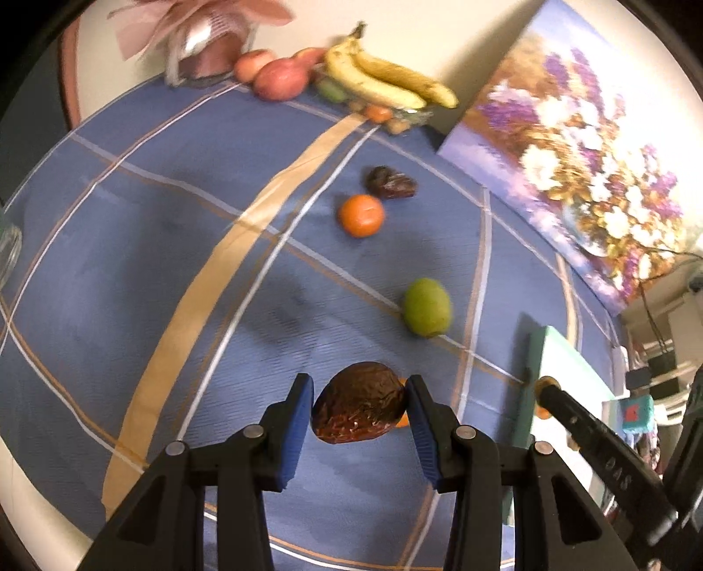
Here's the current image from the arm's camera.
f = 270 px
The real-world distance between the dark fruit at (391, 183) and the spot at pixel (458, 457) is approximately 10.0 inches.
The dark fruit at (391, 183) sits 10.0 inches from the camera.
In camera coordinates, the blue tablecloth at (145, 246) has a depth of 6.6 inches.
Between the spot at pixel (249, 393) and the wrinkled brown fruit at (358, 404), the one that comes first in depth is the wrinkled brown fruit at (358, 404).
Relative to the camera, the green fruit at (427, 307) sits at a depth of 8.0 inches.
distance from the green fruit at (427, 307) to the wrinkled brown fruit at (358, 404) is roughly 4.8 inches
The 3D distance between the blue tablecloth at (145, 246) and the spot at pixel (249, 393) comes to 5.8 inches.
The direct distance between the spot at pixel (500, 316) and the spot at pixel (333, 96) works out to 15.1 inches.
